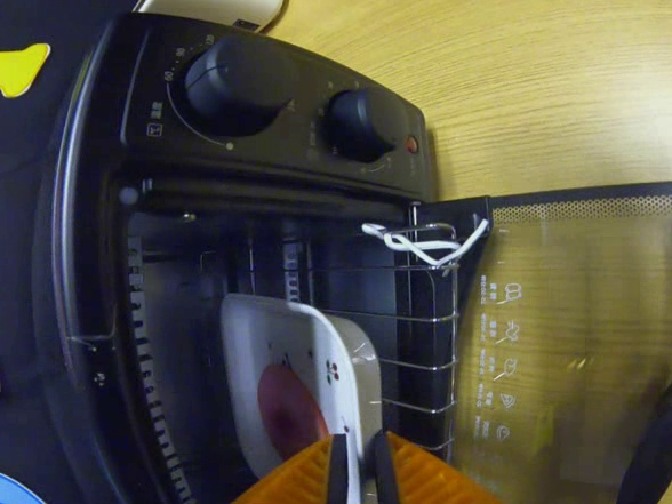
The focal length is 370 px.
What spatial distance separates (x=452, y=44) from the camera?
0.668ft

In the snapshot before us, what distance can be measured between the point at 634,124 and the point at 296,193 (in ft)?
0.578

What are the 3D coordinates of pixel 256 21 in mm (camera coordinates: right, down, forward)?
(-85, -276, 311)

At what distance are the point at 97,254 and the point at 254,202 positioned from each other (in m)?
0.058

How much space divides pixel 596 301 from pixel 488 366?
0.244 feet

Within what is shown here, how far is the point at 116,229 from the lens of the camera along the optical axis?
0.300ft

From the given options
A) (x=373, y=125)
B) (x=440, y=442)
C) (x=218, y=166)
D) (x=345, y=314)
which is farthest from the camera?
(x=345, y=314)

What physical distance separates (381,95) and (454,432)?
0.726 feet

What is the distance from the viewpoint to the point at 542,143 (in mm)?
173

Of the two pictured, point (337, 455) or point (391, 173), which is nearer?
point (337, 455)

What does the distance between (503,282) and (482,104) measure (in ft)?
0.396

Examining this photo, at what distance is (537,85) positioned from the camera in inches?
6.75

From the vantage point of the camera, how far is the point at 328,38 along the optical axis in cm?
27.5

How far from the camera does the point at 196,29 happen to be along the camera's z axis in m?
0.103

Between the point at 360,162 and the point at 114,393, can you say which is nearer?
the point at 114,393

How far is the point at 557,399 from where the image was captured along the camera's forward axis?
0.163m

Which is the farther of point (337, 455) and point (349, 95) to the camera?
point (349, 95)

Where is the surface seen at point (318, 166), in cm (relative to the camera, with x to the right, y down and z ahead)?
(-0.7, -3.8, 14.1)

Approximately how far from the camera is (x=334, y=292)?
23.7 centimetres

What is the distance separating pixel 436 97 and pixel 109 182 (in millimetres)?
199

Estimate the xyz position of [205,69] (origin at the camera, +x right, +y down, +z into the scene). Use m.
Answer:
(-0.040, -0.064, 0.097)

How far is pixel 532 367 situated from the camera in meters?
0.174

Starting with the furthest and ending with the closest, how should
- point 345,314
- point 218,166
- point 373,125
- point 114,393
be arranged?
point 345,314
point 373,125
point 218,166
point 114,393
